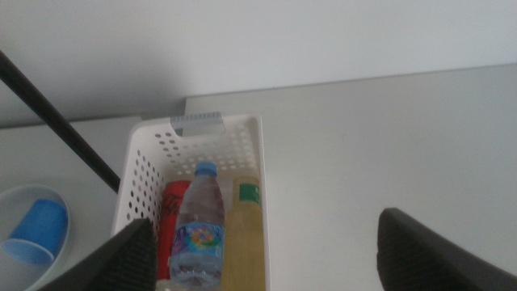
In the wrist cam view, is the pale-yellow bottle at column 245, row 238 up or down from where the gripper points, and by how much in inches?
=> down 8.2
Report fingertip-to-dustbin at column 145, row 173 range. [inches]
=> 16.4
Give me the side offset to the pale-yellow bottle at column 245, row 238, measured from the fingertips. [inches]
=> left 0.8
Side offset from my fingertips to the thin black rod at column 60, row 130 in inches?
=> left 8.6
How far is the thin black rod at column 60, row 130 in front of your fingers, counting only the direction they point in inches?
=> 11.0
